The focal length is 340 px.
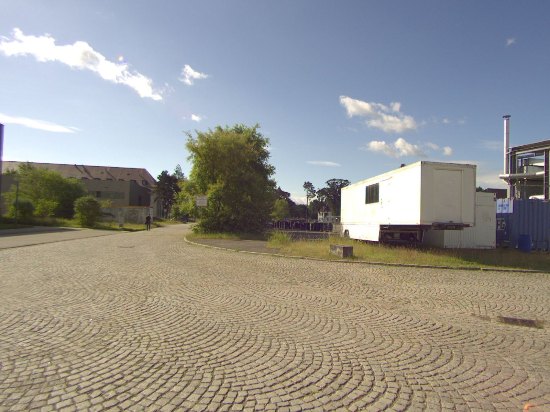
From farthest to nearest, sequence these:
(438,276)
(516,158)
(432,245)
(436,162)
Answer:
(516,158), (432,245), (436,162), (438,276)

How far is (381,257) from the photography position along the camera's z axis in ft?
41.8

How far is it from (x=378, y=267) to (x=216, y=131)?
19.5 metres

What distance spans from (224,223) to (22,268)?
17.1 metres

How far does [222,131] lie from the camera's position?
26.3 m

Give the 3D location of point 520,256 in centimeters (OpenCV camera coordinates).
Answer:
(932, 185, 1230)

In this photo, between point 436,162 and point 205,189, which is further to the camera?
point 205,189

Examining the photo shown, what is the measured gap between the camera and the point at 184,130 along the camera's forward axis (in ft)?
88.8

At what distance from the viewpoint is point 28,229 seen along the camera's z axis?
2472 cm

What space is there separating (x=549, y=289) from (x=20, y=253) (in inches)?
618

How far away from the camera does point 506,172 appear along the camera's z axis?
2373 cm

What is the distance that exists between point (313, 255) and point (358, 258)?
1810mm

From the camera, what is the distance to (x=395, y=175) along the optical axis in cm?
1505

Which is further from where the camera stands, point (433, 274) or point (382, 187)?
point (382, 187)

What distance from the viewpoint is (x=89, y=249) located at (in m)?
14.2

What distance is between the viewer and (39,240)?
56.9ft

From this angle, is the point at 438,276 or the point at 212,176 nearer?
the point at 438,276

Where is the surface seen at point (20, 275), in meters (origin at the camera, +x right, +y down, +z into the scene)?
(-5.72, 1.51, 7.99)

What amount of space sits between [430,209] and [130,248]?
41.8 feet

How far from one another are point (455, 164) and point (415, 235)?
16.9 feet

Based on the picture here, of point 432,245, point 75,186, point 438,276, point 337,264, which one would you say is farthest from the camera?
point 75,186

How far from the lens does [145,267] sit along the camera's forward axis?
388 inches

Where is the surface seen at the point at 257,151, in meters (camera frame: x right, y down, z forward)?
(-1.68, -5.34, 34.56)
